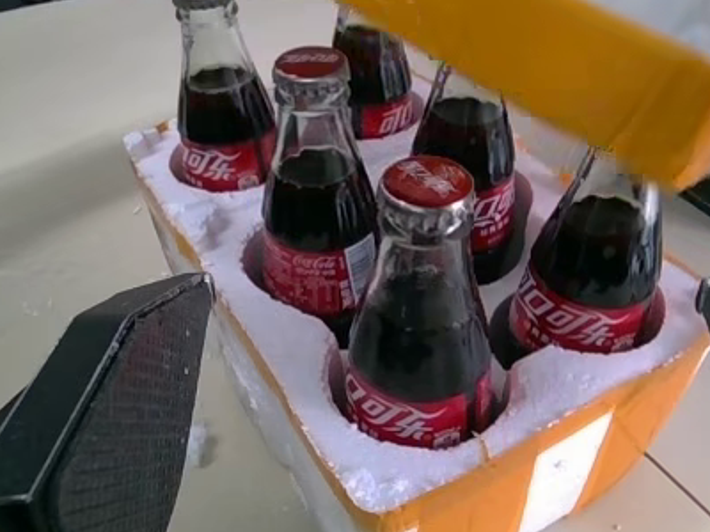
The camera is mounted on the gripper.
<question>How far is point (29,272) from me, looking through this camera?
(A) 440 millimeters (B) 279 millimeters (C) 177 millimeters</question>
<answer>(A)</answer>
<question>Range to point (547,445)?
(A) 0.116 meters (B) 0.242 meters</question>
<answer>(B)</answer>
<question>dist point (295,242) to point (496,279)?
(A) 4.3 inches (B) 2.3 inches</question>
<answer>(A)</answer>
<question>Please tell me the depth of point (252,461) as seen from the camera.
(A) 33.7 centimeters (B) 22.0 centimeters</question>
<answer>(A)</answer>
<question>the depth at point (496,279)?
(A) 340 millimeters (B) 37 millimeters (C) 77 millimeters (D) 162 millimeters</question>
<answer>(A)</answer>
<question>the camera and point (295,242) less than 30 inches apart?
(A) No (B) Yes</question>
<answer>(B)</answer>
